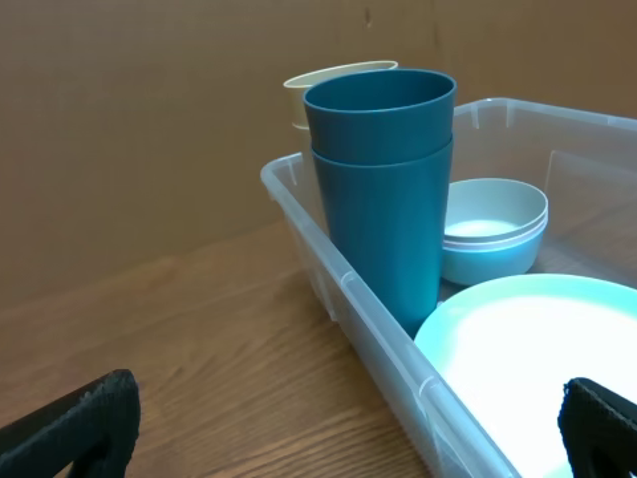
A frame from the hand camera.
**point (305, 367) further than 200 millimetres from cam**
Yep.

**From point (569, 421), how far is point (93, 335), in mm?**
490

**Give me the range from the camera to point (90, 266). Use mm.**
589

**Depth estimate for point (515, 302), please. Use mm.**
324

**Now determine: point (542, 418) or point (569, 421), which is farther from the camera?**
point (542, 418)

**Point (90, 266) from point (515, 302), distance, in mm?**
524

